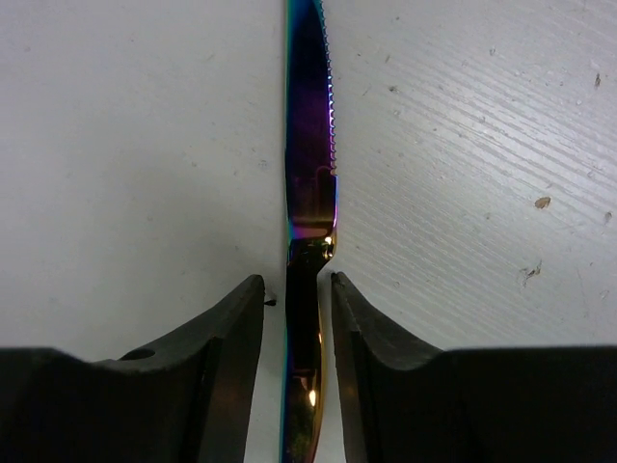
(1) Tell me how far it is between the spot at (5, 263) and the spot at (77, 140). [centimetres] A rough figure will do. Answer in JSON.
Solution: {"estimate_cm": 6}
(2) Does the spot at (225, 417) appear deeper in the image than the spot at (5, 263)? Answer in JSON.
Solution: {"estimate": false}
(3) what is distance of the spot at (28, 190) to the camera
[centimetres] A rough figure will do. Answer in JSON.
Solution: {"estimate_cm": 16}
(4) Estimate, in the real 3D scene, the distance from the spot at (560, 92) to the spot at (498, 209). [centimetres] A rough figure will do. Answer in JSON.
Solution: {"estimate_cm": 5}
